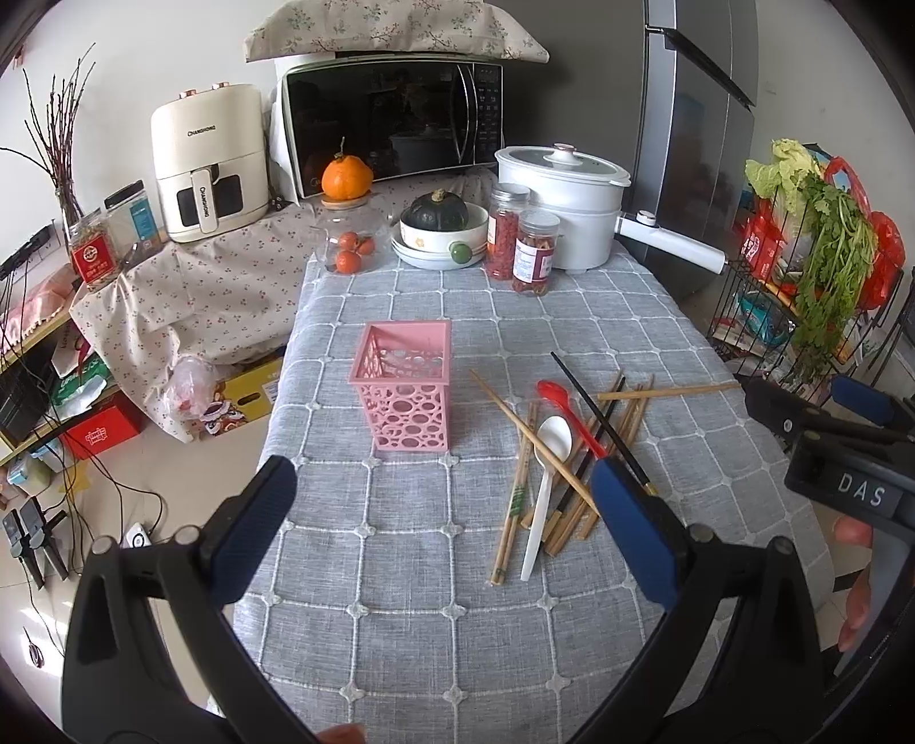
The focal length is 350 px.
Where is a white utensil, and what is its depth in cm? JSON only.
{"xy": [554, 432], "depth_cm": 32.4}
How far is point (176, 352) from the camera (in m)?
0.558
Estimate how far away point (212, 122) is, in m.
0.404
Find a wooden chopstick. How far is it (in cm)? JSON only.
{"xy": [525, 430], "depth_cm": 31.8}
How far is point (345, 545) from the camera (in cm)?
25.0
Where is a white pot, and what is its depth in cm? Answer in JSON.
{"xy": [579, 187], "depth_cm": 43.9}
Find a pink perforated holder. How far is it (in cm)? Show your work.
Location: (401, 368)
Edges: (397, 450), (400, 321)
Span in pixels = √((400 − 397)² + (450 − 321)²) = 129 px
Real span ≈ 11.8 cm
Depth = focal length × real span ÷ span in pixels = 350 × 11.8 ÷ 129 = 32.0 cm
